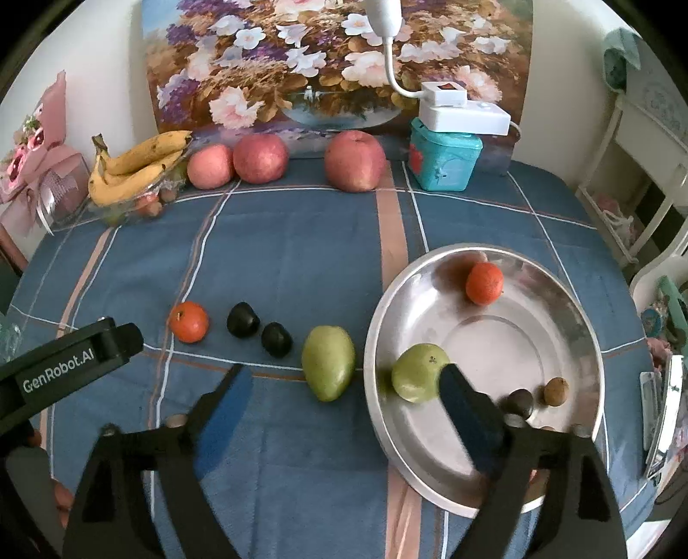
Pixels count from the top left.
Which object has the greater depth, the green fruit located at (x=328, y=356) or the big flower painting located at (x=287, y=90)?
The big flower painting.
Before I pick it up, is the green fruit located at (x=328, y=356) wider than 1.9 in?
No.
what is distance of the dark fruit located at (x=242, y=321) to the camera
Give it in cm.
Around 19.7 cm.
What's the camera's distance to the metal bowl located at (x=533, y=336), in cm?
Around 20.2 cm.
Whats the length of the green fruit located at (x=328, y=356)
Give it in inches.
Around 2.0 in.
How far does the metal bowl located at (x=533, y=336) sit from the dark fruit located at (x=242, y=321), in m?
Around 0.262 m.
